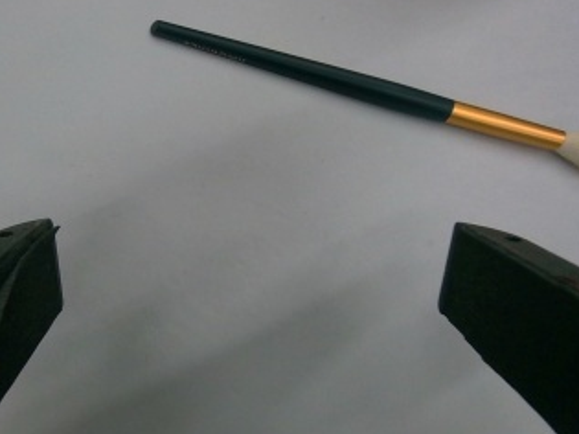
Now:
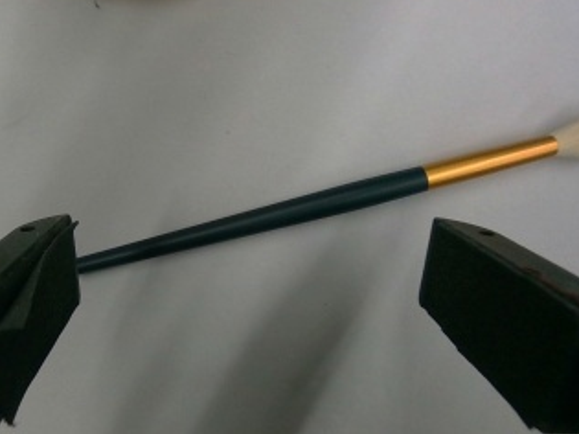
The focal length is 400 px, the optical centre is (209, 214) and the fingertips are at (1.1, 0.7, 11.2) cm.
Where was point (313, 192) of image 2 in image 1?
[350, 70]
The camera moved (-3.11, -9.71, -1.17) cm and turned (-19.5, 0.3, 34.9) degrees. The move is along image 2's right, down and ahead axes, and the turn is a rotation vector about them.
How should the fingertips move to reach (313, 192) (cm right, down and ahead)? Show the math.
Match in image 1: (350, 70)
Lens distortion: small
Corrected for the turn = (350, 70) rotated by (19.5, -0.3, -34.9) degrees = (201, -180)
Shift in y = -180 - 192 = -372 px
Pixels from centre = -180 - 214 = -394 px
Depth = (focal length * move down - pixels from centre * move ahead) / shift = (400 * (-9.71) - (-394) * (-1.17)) / (-372) = (-3884 - 460.98) / (-372) = -4344.98 / (-372) = 11.7 cm
Right of the camera = (x - centre x) * depth / focal length = (313 - 209) * 11.7 / 400 = 3.0 cm
Down from the camera = (y - centre y) * depth / focal length = (192 - 214) * 11.7 / 400 = -0.6 cm
Offset = (right, down, depth) - fingertips = (3.0, -0.6, 11.7) - (1.1, 0.7, 11.2) = (1.9, -1.3, 0.5) cm
Would the fingertips close on that exact spot? maybe
